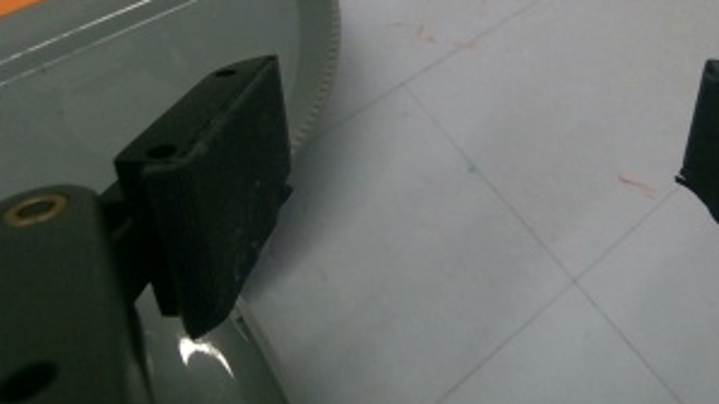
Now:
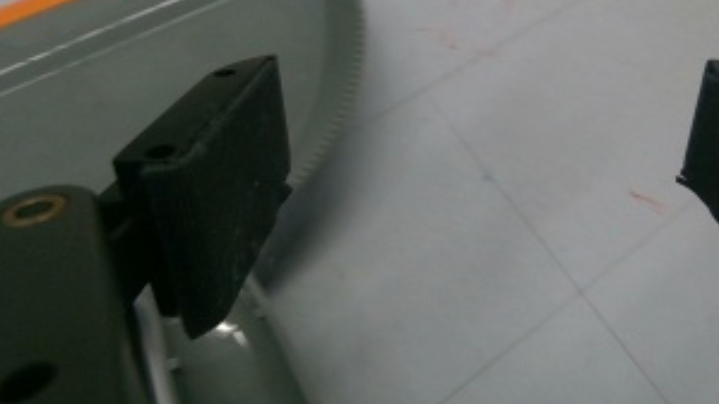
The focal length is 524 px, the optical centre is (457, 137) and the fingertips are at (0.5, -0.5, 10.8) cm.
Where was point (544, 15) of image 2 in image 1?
[522, 6]
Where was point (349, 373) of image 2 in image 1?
[337, 377]
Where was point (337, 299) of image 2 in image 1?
[321, 300]
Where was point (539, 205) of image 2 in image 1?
[527, 195]
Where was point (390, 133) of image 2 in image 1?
[370, 129]
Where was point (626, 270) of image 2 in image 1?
[620, 257]
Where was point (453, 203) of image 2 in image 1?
[438, 197]
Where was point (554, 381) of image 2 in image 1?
[552, 374]
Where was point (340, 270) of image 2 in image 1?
[322, 271]
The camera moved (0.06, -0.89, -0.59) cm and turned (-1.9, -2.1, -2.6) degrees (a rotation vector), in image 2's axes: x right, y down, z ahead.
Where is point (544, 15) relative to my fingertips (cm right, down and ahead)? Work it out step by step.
In image 1: (522, 6)
Lens distortion: small
With the camera's turn undone = (522, 6) rotated by (1.9, 2.1, 2.6) degrees = (549, -10)
Shift in y = -10 - 15 = -25 px
Pixels from centre = -10 - 137 = -147 px
Depth = (focal length × move down - pixels from centre × move ahead) / shift = (524 × (-0.89) - (-147) × (-0.59)) / (-25) = (-466.36 - 86.73) / (-25) = -553.09 / (-25) = 22.1 cm
Right of the camera = (x - centre x) × depth / focal length = (544 - 457) × 22.1 / 524 = 3.7 cm
Down from the camera = (y - centre y) × depth / focal length = (15 - 137) × 22.1 / 524 = -5.1 cm
Offset = (right, down, depth) - fingertips = (3.7, -5.1, 22.1) - (0.5, -0.5, 10.8) = (3.2, -4.6, 11.3) cm
Would closing now pinch that exact spot? no
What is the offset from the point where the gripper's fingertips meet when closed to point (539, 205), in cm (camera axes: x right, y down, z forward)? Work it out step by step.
In image 1: (527, 195)
Lens distortion: small
With the camera's turn undone = (527, 195) rotated by (1.9, 2.1, 2.6) degrees = (544, 181)
Shift in y = 181 - 205 = -24 px
Pixels from centre = 181 - 137 = 44 px
Depth = (focal length × move down - pixels from centre × move ahead) / shift = (524 × (-0.89) - 44 × (-0.59)) / (-24) = (-466.36 - (-25.96)) / (-24) = -440.4 / (-24) = 18.3 cm
Right of the camera = (x - centre x) × depth / focal length = (539 - 457) × 18.3 / 524 = 2.9 cm
Down from the camera = (y - centre y) × depth / focal length = (205 - 137) × 18.3 / 524 = 2.4 cm
Offset = (right, down, depth) - fingertips = (2.9, 2.4, 18.3) - (0.5, -0.5, 10.8) = (2.4, 2.9, 7.5) cm
Would closing now pinch that exact spot? no
